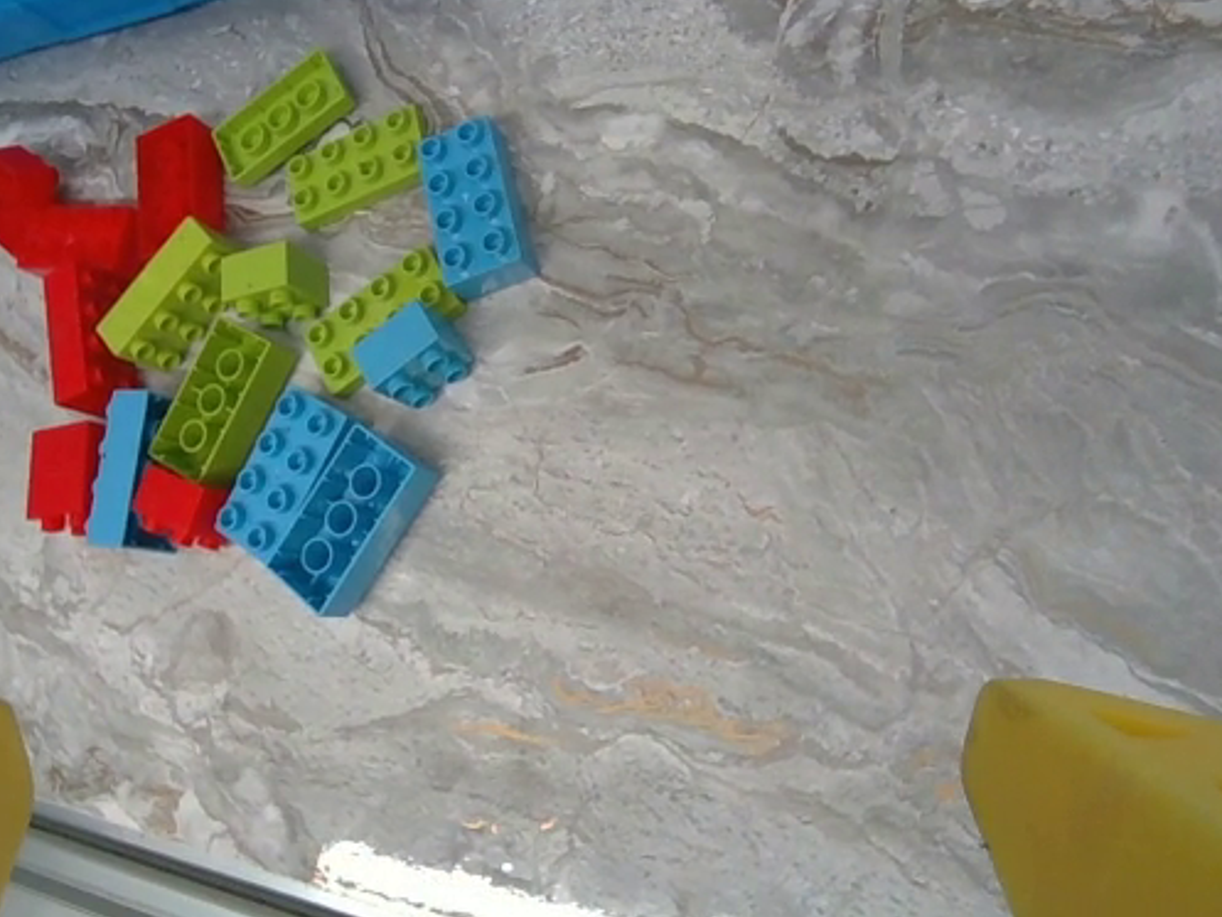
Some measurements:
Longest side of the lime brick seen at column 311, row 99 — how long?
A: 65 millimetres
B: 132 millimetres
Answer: A
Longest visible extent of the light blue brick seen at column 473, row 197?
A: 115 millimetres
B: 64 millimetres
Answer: B
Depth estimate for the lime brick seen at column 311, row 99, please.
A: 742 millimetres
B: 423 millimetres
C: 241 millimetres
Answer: B
